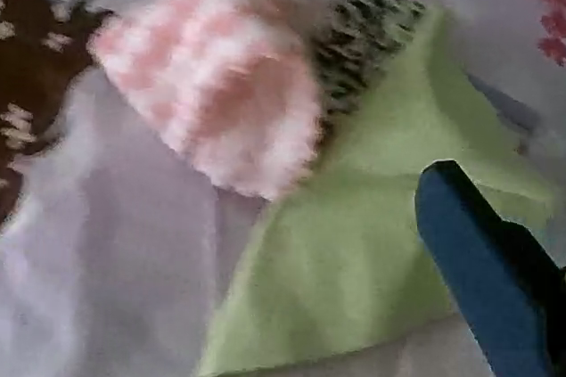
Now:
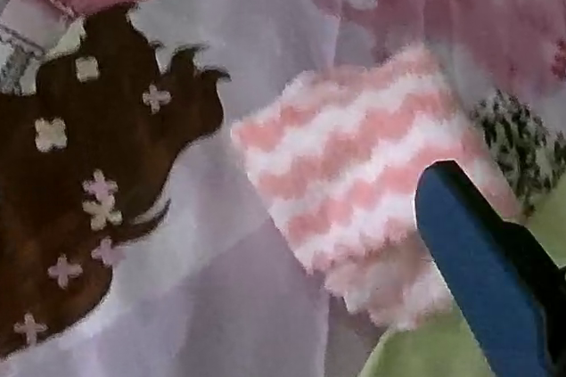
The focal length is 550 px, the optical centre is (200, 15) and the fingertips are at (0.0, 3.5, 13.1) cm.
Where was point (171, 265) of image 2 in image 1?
[71, 167]
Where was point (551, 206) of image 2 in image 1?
[401, 65]
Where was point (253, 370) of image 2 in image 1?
[145, 250]
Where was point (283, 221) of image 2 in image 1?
[147, 115]
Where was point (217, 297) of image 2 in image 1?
[110, 190]
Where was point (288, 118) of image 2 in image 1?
[125, 25]
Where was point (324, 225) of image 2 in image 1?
[169, 107]
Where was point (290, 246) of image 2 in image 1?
[160, 137]
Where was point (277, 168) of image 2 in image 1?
[124, 67]
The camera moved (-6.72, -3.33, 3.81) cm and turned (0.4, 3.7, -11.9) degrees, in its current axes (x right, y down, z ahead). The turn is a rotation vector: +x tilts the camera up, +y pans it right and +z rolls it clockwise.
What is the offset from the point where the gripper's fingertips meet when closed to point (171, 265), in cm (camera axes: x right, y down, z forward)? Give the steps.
Match in image 1: (71, 167)
Lens distortion: large, but it mostly cancels out here
Without the rotation = (71, 167) rotated by (-0.4, -3.7, 11.9) degrees = (3, 140)
Shift in x = 3 − 171 = -168 px
Pixels from centre = 3 − 200 = -197 px
Depth = (focal length × move right − pixels from centre × move ahead) / shift = (550 × (-6.72) − (-197) × 3.81) / (-168) = (-3696 − (-750.57)) / (-168) = -2945.43 / (-168) = 17.5 cm
Right of the camera ≈ -1.0 cm
Down from the camera ≈ 8.6 cm
Offset = (right, down, depth) − fingertips = (-1.0, 8.6, 17.5) − (0.0, 3.5, 13.1) = (-1.0, 5.1, 4.4) cm
Between the fingers? no
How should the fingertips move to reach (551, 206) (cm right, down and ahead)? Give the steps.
Match in image 1: (401, 65)
Lens distortion: too large to triangulate
Depth ≈ 15.0 cm
Right of the camera ≈ 11.9 cm
Down from the camera ≈ 6.4 cm
Offset = (right, down, depth) − fingertips = (11.9, 6.4, 15.0) − (0.0, 3.5, 13.1) = (11.9, 2.9, 1.9) cm
Between the fingers? no
